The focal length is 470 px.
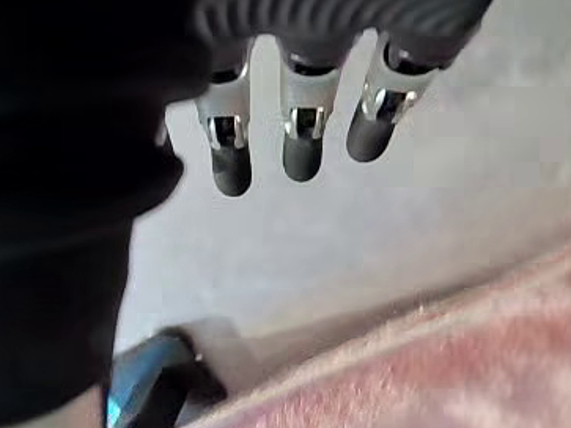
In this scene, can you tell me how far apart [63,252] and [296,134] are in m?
0.143

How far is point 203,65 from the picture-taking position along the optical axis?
68mm

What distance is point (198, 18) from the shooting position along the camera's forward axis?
0.065m

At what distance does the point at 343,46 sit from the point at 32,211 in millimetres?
94

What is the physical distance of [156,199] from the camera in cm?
6.7

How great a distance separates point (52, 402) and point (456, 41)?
10.6 centimetres

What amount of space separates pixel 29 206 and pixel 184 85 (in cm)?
2.6

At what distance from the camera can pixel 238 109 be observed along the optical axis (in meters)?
0.164

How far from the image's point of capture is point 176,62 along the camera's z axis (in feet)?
0.208

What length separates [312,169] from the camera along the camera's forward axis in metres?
0.219

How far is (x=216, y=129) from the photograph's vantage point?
17.1 centimetres

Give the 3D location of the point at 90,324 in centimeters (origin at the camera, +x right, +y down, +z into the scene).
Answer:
(-2.8, 1.6, 6.5)

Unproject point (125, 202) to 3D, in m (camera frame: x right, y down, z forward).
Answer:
(-0.021, -0.002, 0.062)

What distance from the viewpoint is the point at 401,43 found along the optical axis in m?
0.124

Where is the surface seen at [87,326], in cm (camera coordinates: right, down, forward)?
(-2.8, 1.6, 6.5)

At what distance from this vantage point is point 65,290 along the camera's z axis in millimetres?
61

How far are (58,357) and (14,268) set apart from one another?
0.015 metres
